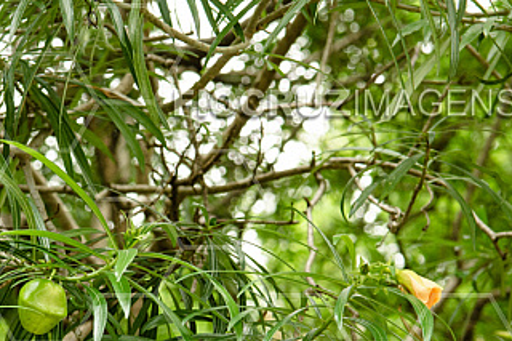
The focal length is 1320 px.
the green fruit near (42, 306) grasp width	4 centimeters
